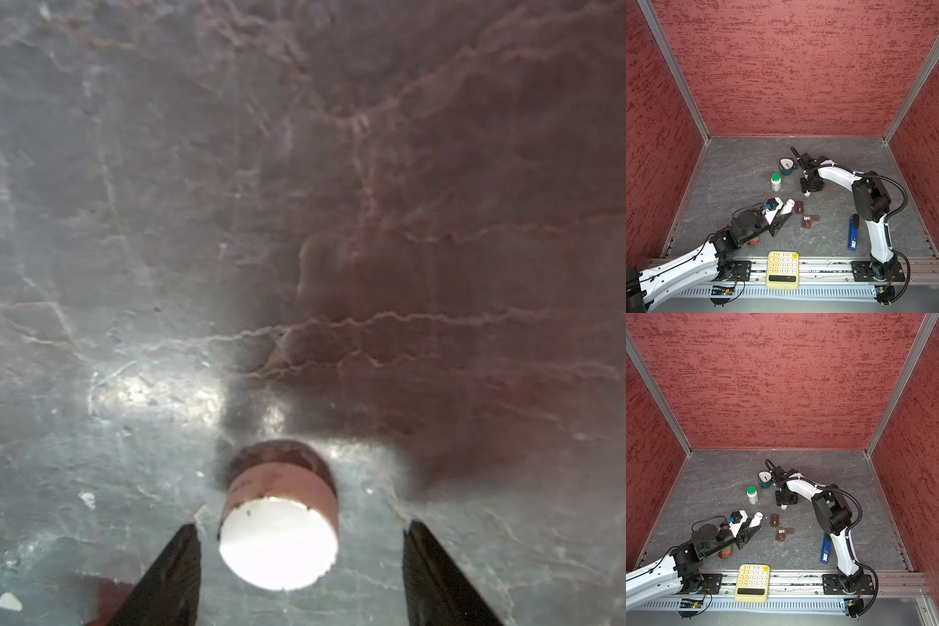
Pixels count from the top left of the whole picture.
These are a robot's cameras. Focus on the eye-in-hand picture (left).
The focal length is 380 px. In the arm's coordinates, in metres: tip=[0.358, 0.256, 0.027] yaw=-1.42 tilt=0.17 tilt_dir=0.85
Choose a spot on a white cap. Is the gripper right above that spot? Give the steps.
White cap: pixel (277, 548)
Where the gripper would land: (294, 538)
Offset right in the image ≈ -0.005 m
Offset up in the image ≈ -0.003 m
Image right, in the arm's axes = (cos(yaw), sin(yaw)) = (cos(-1.42), sin(-1.42)) = (0.150, -0.989)
Image up, in the arm's axes = (-sin(yaw), cos(yaw)) = (0.989, 0.150)
Move = offset right · image right + offset up · image up = -0.005 · (0.150, -0.989) + (-0.003) · (0.989, 0.150) = (-0.004, 0.004) m
Goal = tip + move = (0.358, 0.256) + (-0.004, 0.004) = (0.354, 0.260) m
Length of the move = √((-0.004)² + 0.004²) = 0.006 m
Lined up (within 0.02 m)? 0.006 < 0.02, so yes
